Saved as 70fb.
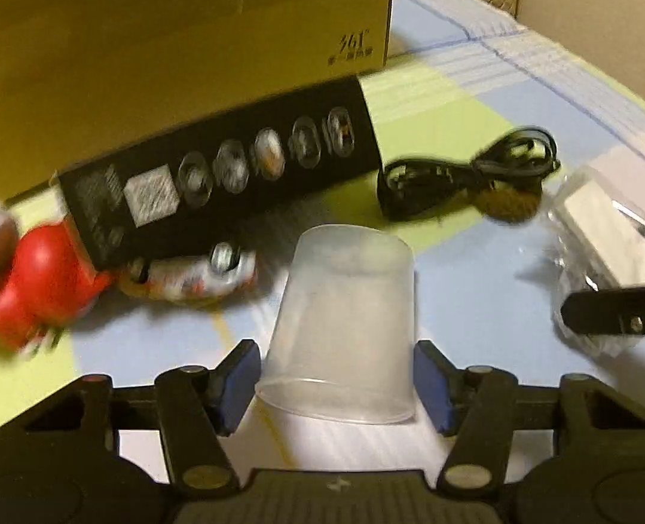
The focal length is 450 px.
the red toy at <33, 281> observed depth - 15.7 cm.
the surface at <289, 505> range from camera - 5.6 cm.
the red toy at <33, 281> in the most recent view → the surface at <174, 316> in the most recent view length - 6.5 cm.
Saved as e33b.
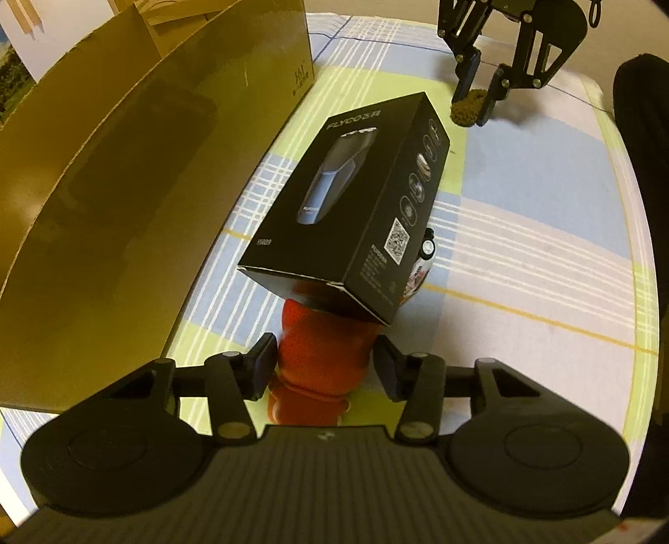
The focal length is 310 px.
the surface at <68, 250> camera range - 9.6 cm.
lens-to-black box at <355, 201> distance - 13.5 cm.
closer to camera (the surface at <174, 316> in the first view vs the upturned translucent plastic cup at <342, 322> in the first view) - The upturned translucent plastic cup at <342, 322> in the first view.
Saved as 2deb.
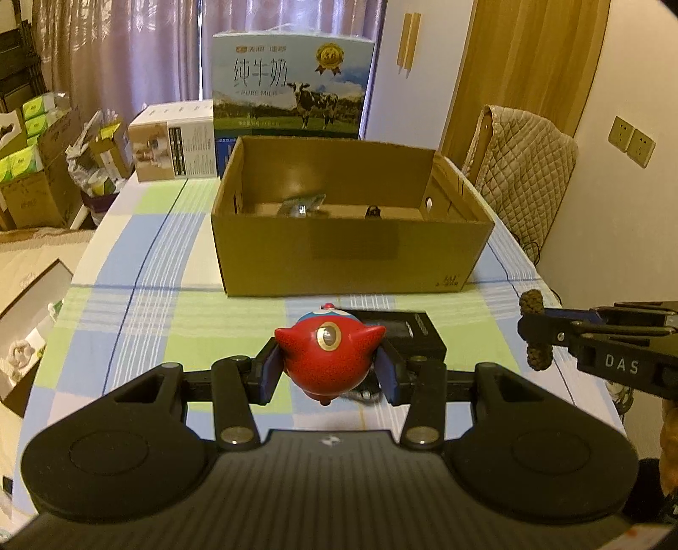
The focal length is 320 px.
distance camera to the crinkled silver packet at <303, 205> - 44.8 cm.
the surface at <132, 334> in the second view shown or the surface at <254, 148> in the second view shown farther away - The surface at <254, 148> in the second view shown.
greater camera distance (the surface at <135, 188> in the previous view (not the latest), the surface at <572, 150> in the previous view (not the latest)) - The surface at <572, 150> in the previous view (not the latest).
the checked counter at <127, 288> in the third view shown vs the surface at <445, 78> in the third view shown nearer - The checked counter at <127, 288> in the third view shown.
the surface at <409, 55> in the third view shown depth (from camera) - 88.7 cm.
